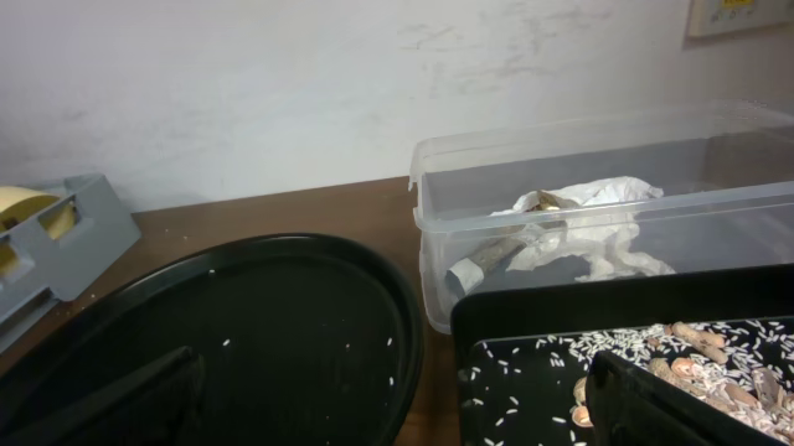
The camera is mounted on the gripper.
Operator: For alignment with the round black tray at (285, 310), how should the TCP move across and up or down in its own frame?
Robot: Left 0.105 m; down 0.166 m.
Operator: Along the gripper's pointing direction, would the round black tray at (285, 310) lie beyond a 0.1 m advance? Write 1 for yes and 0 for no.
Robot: 1
